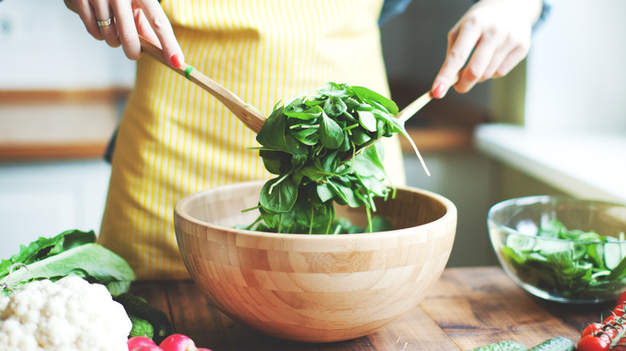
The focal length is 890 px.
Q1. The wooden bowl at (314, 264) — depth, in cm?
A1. 82.5 cm

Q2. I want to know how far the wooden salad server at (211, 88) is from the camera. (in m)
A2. 0.953 m

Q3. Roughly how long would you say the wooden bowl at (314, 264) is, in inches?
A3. 9.9 in

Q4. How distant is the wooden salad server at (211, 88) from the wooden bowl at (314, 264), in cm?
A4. 24.4 cm

